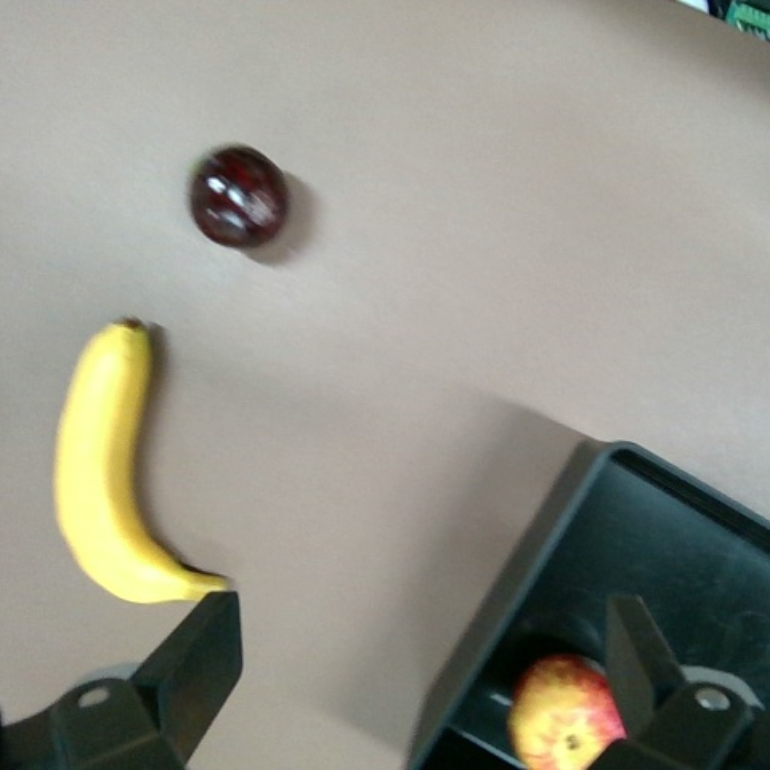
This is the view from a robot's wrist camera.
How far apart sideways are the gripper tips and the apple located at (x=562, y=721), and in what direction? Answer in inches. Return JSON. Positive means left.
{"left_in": -2.6}
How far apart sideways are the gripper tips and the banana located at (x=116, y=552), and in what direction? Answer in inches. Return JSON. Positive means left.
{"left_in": 8.3}
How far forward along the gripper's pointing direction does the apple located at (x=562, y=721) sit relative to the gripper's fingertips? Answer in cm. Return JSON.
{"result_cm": 17.8}
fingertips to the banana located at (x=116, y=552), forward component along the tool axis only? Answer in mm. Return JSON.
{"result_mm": 223}
